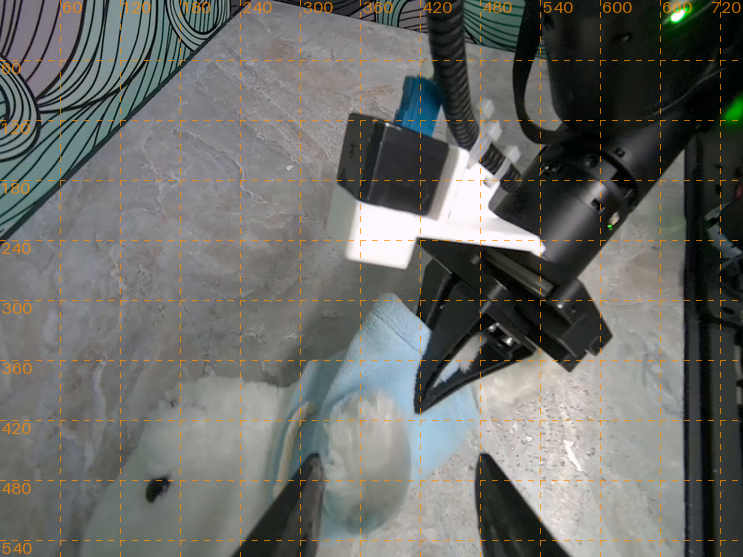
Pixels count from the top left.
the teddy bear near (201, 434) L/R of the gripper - Left.
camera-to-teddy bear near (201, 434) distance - 168 mm.
